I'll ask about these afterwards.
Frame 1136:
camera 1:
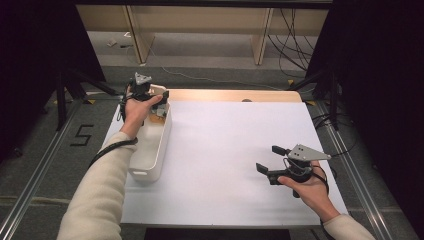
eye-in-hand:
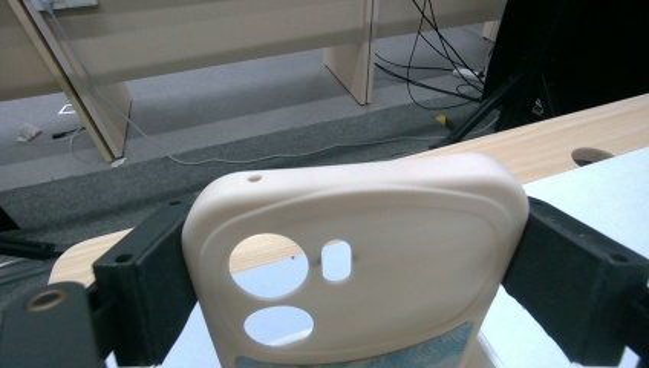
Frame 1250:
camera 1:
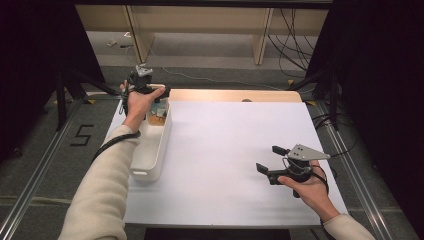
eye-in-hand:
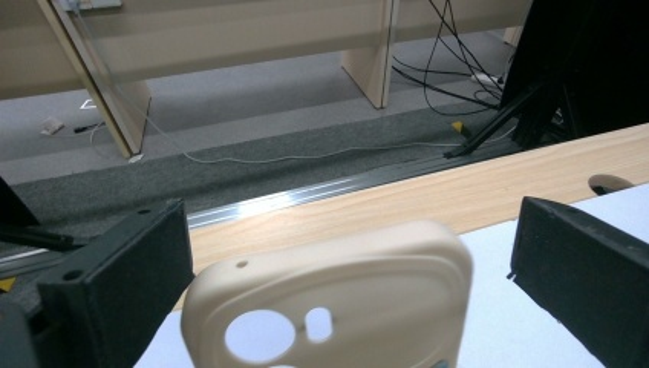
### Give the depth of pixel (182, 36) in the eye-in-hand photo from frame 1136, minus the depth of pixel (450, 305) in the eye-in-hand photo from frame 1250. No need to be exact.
1.17 metres

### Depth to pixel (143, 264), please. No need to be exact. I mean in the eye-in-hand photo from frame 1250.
0.07 metres

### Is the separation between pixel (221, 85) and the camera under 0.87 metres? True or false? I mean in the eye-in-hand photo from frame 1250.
False

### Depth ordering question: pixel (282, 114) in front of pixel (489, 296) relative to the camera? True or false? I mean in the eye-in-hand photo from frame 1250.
False

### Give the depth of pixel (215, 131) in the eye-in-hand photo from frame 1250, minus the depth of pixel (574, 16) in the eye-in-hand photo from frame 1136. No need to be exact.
0.56 metres

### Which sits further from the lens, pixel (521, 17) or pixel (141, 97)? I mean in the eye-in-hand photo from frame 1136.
Pixel (141, 97)

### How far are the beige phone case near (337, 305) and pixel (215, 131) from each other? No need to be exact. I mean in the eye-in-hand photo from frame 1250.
1.67 metres

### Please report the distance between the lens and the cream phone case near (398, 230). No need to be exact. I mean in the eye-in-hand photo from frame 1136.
0.08 metres

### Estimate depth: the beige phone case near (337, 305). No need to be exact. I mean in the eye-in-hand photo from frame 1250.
0.09 metres

